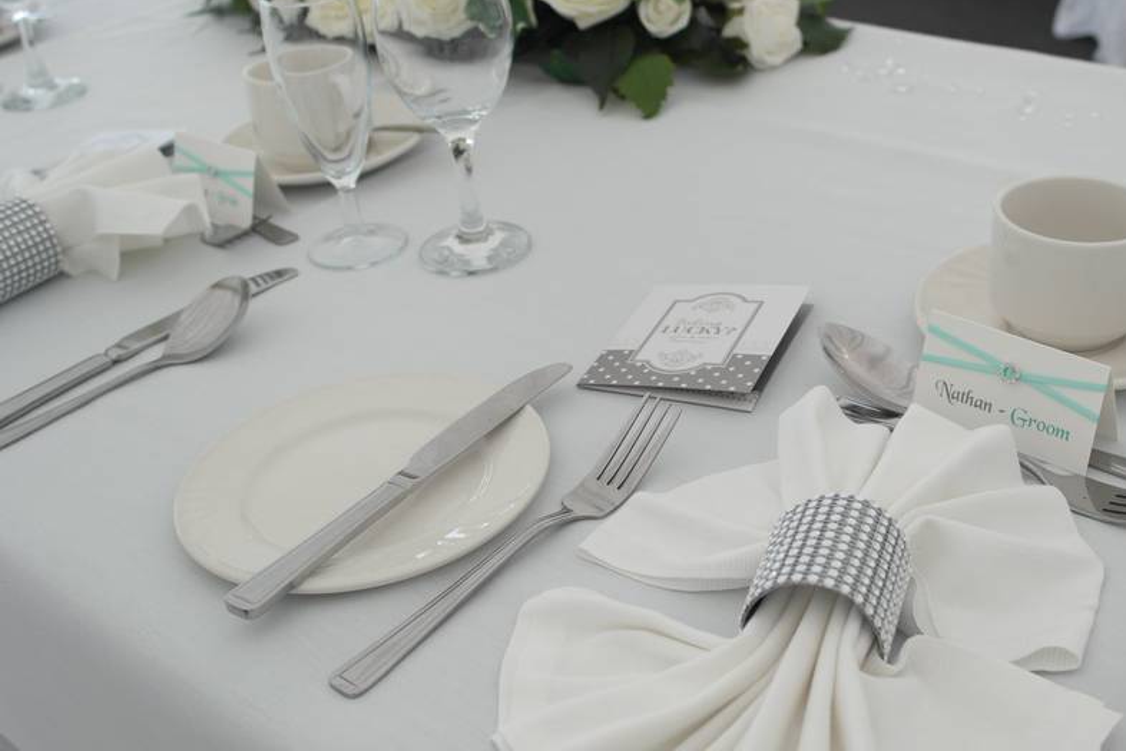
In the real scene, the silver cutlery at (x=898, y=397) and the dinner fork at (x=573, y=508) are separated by 162 mm, point to point.
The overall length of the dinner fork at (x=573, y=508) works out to 193 mm.
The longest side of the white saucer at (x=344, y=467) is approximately 168 mm.
